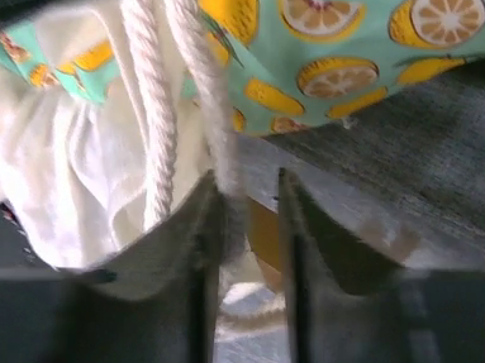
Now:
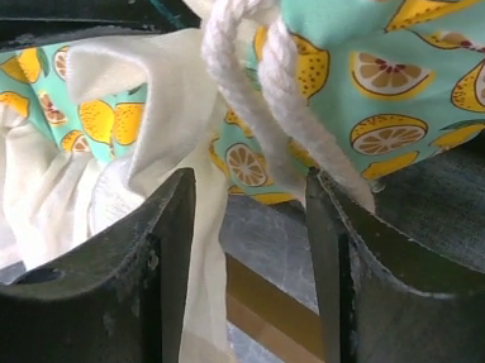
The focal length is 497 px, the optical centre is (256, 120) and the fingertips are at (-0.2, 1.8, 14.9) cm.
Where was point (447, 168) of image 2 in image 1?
[429, 87]
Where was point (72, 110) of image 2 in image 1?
[33, 45]
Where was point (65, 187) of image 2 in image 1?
[39, 123]
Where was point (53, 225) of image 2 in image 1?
[33, 162]
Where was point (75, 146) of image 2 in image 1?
[44, 80]
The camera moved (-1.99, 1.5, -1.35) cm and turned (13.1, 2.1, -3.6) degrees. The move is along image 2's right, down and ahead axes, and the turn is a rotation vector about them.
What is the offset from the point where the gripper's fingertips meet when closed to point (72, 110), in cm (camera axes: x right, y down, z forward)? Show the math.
In image 1: (33, 45)
Lens distortion: small
Without the rotation = (33, 45) rotated by (-13.1, -2.1, 3.6) degrees = (15, 144)
Disparity in x = 15 - 72 = -57 px
Pixels from centre = 15 - 256 = -241 px
Depth = (focal length * move right - pixels from centre * move ahead) / disparity = (497 * (-1.99) - (-241) * (-1.35)) / (-57) = (-989.03 - 325.35) / (-57) = -1314.38 / (-57) = 23.1 cm
Right of the camera = (x - centre x) * depth / focal length = (72 - 256) * 23.1 / 497 = -8.6 cm
Down from the camera = (y - centre y) * depth / focal length = (110 - 120) * 23.1 / 497 = -0.5 cm
Offset = (right, down, depth) - fingertips = (-8.6, -0.5, 23.1) - (-0.2, 1.8, 14.9) = (-8.4, -2.3, 8.2) cm
Would closing now pinch that exact spot? no
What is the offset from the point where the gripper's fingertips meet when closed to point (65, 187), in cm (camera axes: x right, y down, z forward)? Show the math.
In image 1: (39, 123)
Lens distortion: small
Without the rotation = (39, 123) rotated by (-13.1, -2.1, 3.6) degrees = (8, 225)
Disparity in x = 8 - 65 = -57 px
Pixels from centre = 8 - 256 = -248 px
Depth = (focal length * move right - pixels from centre * move ahead) / disparity = (497 * (-1.99) - (-248) * (-1.35)) / (-57) = (-989.03 - 334.8) / (-57) = -1323.83 / (-57) = 23.2 cm
Right of the camera = (x - centre x) * depth / focal length = (65 - 256) * 23.2 / 497 = -8.9 cm
Down from the camera = (y - centre y) * depth / focal length = (187 - 120) * 23.2 / 497 = 3.1 cm
Offset = (right, down, depth) - fingertips = (-8.9, 3.1, 23.2) - (-0.2, 1.8, 14.9) = (-8.7, 1.3, 8.3) cm
Would closing now pinch that exact spot? no
